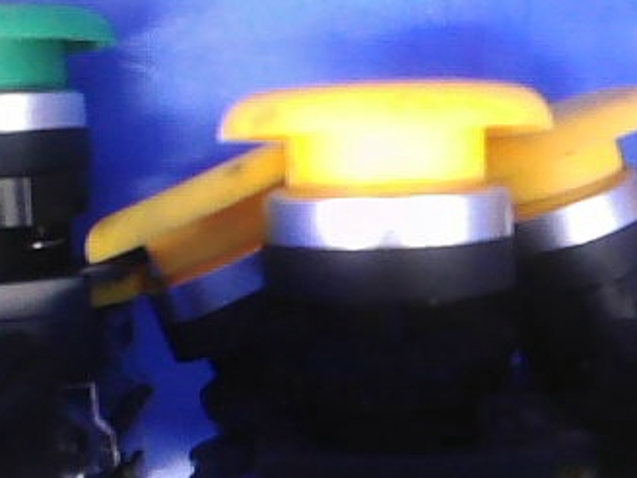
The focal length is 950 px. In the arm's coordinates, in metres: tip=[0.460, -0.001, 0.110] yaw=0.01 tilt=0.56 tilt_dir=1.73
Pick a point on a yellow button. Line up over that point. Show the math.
Yellow button: at (362, 138)
Where the gripper would land: (315, 449)
Error right in the image ≈ 0.005 m
Error up in the image ≈ 0.033 m
Image right, in the arm's axes = (cos(yaw), sin(yaw)) = (cos(0.01), sin(0.01)) = (1.000, 0.010)
Image up, in the arm's axes = (-sin(yaw), cos(yaw)) = (-0.010, 1.000)
Move = error right × image right + error up × image up = 0.005 × (1.000, 0.010) + 0.033 × (-0.010, 1.000) = (0.005, 0.033) m
Target = tip + move = (0.460, -0.001) + (0.005, 0.033) = (0.465, 0.032) m
Distance to move = √(0.005² + 0.033²) = 0.033 m
Lined up before moving (within 0.02 m)? 0.033 ≥ 0.02, so no
